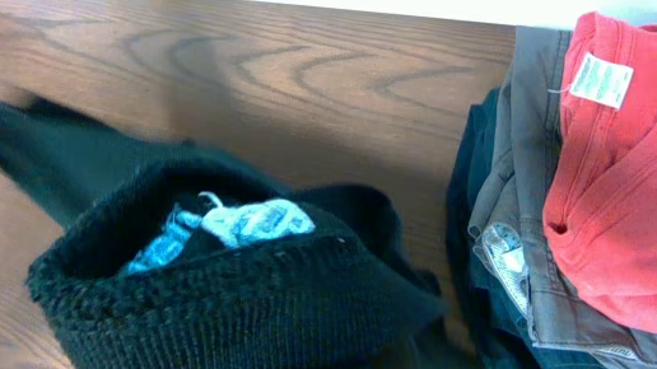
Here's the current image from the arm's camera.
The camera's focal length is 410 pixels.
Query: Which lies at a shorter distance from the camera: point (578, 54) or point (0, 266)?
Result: point (578, 54)
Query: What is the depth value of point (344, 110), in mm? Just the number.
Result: 493
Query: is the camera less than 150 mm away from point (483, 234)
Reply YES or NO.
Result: NO
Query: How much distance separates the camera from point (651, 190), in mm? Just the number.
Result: 271
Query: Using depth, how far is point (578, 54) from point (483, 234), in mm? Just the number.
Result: 166
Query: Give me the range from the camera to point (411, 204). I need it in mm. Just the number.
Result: 439
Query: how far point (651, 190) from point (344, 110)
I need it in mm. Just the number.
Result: 304
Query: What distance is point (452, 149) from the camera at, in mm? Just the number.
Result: 449
